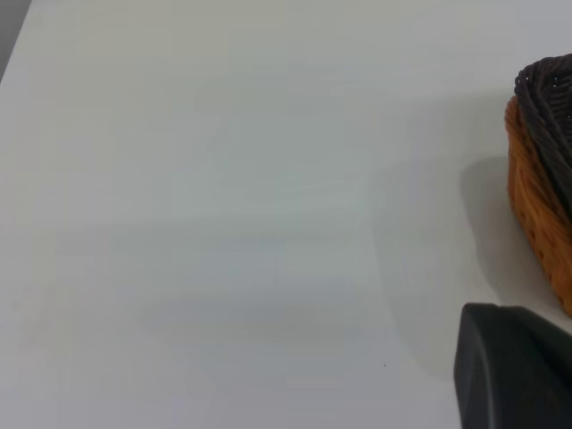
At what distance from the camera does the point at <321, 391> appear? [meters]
0.402 meters.

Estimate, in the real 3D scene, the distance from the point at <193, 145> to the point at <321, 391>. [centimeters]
26.2 centimeters.

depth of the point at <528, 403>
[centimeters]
8.8 centimeters.

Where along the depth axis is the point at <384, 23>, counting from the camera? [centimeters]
62.5 centimeters.

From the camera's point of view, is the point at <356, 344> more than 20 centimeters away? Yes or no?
Yes.

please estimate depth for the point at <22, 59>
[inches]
23.2 inches.

